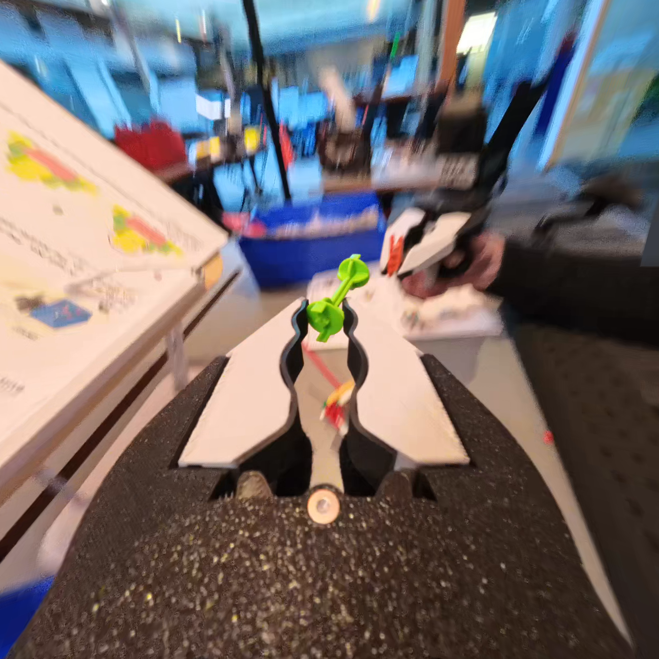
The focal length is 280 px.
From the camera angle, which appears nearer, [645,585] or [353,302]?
[353,302]

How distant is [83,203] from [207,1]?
6.322 m

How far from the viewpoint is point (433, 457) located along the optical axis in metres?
0.064

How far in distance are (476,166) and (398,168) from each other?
5.449ft

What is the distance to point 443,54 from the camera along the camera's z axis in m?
2.857

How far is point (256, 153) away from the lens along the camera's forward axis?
3.219 m

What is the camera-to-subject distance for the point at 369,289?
496mm

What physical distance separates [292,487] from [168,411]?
0.238m

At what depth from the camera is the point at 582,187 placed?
505 millimetres

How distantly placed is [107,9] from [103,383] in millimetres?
6801

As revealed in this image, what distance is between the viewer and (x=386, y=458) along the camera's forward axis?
67 millimetres

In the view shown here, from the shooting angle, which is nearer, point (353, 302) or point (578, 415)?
point (353, 302)

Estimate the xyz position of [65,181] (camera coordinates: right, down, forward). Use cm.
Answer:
(-23.1, -13.0, 24.2)

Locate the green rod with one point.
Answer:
(335,299)

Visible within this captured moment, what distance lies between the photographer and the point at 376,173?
1.668 metres

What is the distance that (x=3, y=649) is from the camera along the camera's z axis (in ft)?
0.616

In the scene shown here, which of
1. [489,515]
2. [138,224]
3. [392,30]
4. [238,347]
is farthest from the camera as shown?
[392,30]

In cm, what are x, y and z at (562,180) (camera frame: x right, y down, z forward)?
(254.9, -163.1, 303.1)
